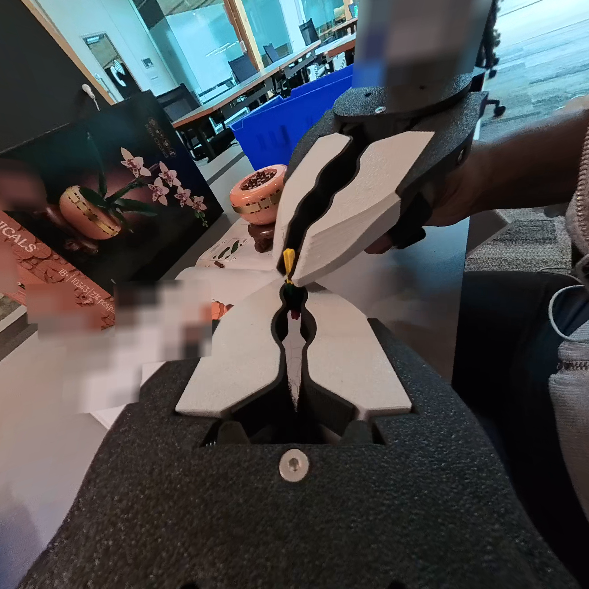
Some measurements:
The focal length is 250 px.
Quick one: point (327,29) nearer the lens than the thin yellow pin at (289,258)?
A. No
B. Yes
A. No
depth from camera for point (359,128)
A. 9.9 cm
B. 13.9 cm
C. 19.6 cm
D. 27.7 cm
B. 13.9 cm
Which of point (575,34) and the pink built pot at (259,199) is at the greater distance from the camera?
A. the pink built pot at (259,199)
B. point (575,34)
B. point (575,34)
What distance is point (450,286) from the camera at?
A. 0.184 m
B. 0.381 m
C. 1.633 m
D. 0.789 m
A. 0.184 m
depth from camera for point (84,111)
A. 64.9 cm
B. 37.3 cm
B. 37.3 cm
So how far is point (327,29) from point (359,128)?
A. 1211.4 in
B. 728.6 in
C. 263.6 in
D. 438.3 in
C. 263.6 in
